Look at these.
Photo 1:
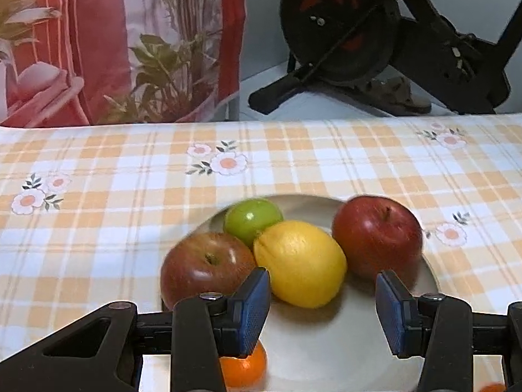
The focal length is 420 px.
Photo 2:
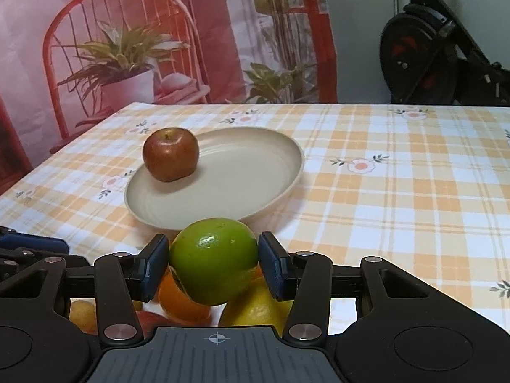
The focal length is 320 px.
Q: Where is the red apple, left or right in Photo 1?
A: Right
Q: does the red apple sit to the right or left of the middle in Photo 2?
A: Left
